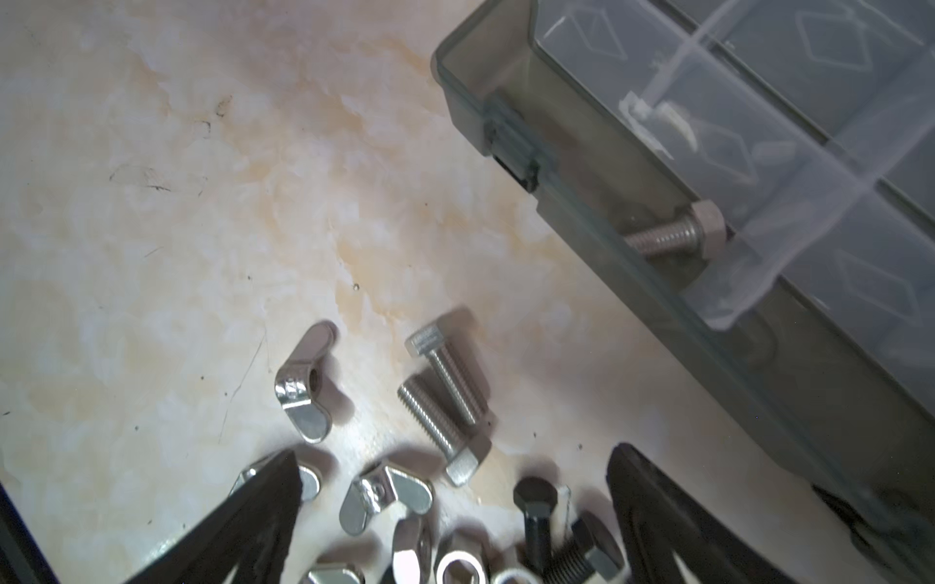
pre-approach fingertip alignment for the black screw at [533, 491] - Right: 1.5 inches; down: 2.5 inches
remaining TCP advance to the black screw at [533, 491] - 1.2 inches
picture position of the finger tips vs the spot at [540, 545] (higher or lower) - Higher
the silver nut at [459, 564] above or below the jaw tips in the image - Below
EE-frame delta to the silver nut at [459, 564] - Right: 0.1 inches; down: 3.7 inches; forward: 0.8 inches
